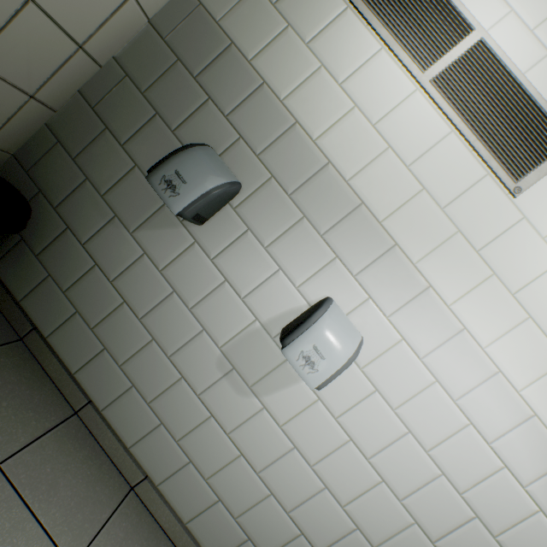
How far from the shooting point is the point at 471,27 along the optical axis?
1.20 meters

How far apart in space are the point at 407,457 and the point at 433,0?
210cm

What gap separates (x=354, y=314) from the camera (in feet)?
4.33

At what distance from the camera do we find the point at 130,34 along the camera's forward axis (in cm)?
136

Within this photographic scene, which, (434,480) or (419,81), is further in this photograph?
(434,480)

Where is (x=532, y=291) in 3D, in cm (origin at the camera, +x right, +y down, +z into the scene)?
(116, 8, 123)

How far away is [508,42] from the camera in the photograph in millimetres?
1200

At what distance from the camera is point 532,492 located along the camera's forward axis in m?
1.27

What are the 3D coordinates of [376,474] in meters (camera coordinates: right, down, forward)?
(0.50, 0.99, 1.34)

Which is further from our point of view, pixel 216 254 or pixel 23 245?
pixel 23 245

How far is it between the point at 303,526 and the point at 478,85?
2.25 m

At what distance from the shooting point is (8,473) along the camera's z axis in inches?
43.6

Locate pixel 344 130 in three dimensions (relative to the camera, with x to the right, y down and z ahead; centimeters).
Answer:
(33, -67, 129)

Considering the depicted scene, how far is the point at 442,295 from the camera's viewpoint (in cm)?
127

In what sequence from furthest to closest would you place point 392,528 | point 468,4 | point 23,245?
point 23,245 → point 392,528 → point 468,4

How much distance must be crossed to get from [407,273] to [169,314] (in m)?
1.19

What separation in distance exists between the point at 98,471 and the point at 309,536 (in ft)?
3.67

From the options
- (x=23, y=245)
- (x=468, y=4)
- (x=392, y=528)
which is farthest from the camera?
(x=23, y=245)

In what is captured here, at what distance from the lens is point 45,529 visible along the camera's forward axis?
3.57 ft

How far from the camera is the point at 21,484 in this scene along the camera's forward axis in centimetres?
112

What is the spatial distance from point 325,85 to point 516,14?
0.86 m

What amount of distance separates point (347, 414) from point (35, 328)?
1710 millimetres

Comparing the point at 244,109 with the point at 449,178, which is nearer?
the point at 449,178
